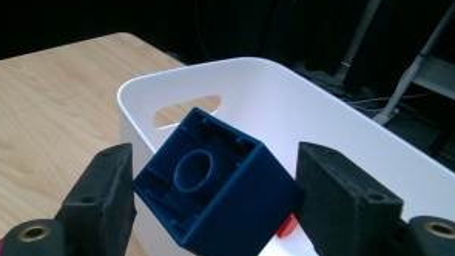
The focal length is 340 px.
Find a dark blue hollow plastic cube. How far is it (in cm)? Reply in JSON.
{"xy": [249, 201], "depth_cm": 8.5}
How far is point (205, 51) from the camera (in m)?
1.674
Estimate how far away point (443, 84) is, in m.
1.556
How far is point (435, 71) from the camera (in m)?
1.575
